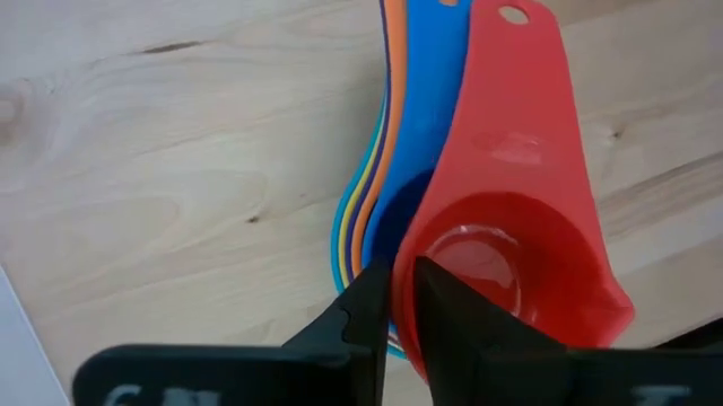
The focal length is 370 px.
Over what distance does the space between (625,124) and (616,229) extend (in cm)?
5.8

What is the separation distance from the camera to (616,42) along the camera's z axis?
0.20 meters

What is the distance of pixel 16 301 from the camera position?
0.571ft

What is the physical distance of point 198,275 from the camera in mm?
189

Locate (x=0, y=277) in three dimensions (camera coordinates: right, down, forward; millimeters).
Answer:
(-173, 34, 172)

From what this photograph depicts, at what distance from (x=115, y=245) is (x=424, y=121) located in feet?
0.54

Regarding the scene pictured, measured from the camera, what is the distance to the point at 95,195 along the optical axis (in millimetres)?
179

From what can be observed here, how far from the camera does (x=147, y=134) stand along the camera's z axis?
0.18 metres

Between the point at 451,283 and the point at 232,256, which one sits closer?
the point at 451,283

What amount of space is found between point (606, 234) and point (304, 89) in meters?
0.18

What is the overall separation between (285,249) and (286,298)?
1.04 inches

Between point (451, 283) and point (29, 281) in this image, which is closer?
point (451, 283)

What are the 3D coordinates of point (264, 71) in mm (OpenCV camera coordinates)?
(-52, -70, 189)

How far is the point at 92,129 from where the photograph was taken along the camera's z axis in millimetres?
177

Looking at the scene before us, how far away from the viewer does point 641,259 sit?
8.06 inches

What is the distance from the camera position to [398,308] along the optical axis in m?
0.10

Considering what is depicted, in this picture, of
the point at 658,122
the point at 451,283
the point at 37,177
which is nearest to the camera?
the point at 451,283

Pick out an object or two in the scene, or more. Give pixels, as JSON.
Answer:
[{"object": "red handle", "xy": [514, 68]}]
